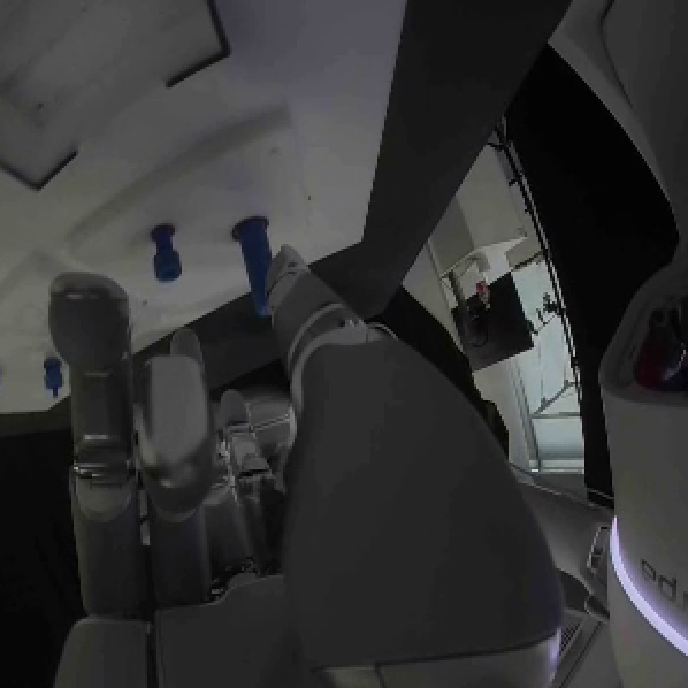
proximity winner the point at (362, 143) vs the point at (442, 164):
the point at (362, 143)
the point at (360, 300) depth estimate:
490 millimetres
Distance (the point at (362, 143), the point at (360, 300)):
340 millimetres
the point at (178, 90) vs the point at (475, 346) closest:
the point at (178, 90)
